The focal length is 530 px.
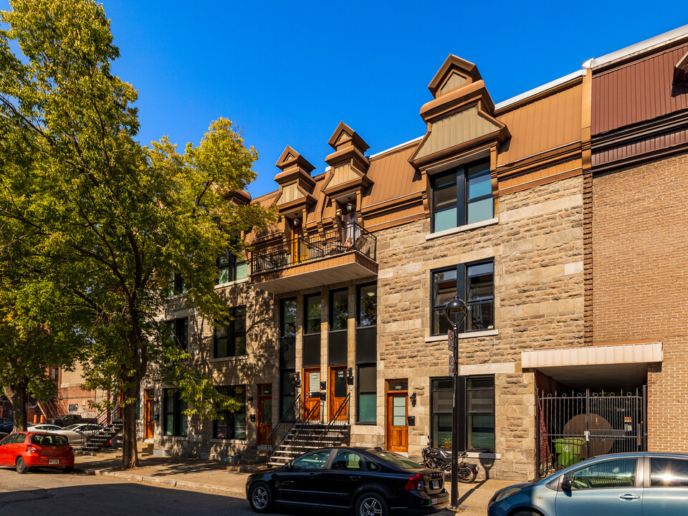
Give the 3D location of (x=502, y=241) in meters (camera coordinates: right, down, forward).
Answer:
(4.79, -0.49, 16.02)

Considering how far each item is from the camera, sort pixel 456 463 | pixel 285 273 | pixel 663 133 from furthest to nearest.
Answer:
pixel 285 273 → pixel 663 133 → pixel 456 463

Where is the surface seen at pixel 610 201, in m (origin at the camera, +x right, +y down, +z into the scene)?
(7.07, -1.51, 14.06)

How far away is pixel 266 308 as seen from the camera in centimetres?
2240

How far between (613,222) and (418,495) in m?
8.82

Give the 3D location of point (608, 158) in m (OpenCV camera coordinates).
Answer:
(7.07, -2.66, 14.18)

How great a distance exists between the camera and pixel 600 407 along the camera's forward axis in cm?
1382

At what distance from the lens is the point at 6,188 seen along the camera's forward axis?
1578 centimetres

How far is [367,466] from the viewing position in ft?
34.4

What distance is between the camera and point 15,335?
20.4 m

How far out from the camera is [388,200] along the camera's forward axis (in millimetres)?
19133

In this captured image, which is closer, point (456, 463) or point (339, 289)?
point (456, 463)

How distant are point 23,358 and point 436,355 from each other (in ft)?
51.4

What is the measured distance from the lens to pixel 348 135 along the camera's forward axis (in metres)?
20.8

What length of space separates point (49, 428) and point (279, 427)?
17.7m

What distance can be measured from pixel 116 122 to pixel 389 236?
31.3ft

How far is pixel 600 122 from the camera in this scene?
47.3 feet

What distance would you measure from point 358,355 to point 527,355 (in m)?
6.39

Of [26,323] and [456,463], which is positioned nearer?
[456,463]

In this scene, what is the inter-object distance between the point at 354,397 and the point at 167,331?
279 inches

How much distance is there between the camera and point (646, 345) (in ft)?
41.9

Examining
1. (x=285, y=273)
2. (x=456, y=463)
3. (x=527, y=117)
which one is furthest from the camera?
(x=285, y=273)

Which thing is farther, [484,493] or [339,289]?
[339,289]
